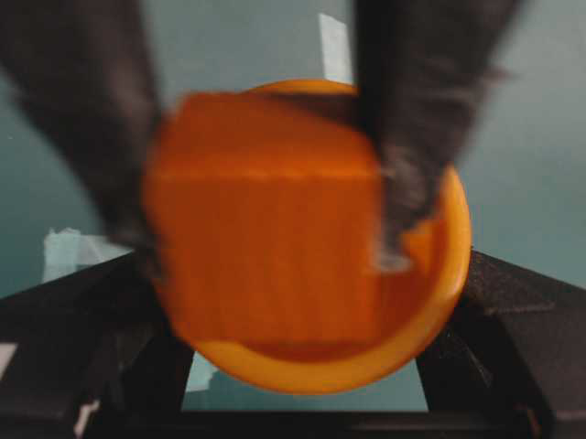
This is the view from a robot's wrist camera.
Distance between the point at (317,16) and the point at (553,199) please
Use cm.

13.6 cm

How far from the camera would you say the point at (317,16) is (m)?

0.274 m

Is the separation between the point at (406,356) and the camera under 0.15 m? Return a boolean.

True

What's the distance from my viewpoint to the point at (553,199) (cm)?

25.5 cm

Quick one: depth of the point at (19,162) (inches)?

9.5 in

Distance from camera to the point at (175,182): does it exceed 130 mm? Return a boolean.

False

